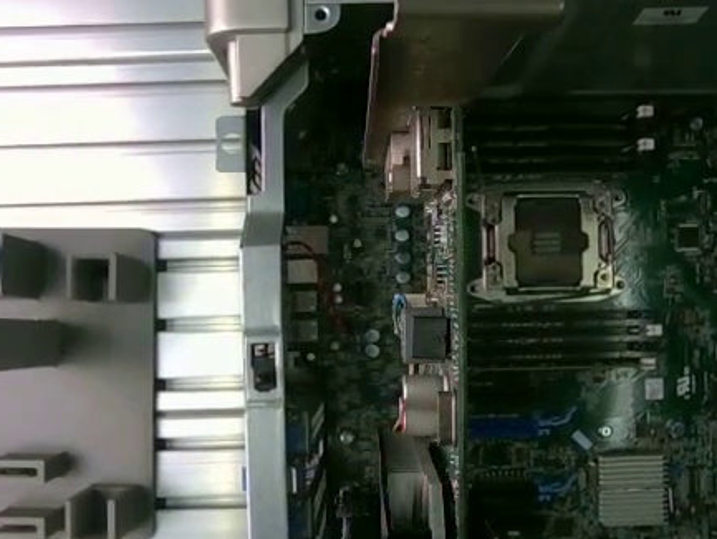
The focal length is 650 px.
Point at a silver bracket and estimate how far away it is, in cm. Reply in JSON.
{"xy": [255, 10], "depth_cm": 26.6}
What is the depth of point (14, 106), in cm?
43.6
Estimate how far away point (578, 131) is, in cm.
41.3
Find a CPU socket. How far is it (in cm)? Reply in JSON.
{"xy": [547, 234], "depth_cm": 41.3}
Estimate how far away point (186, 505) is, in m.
0.435
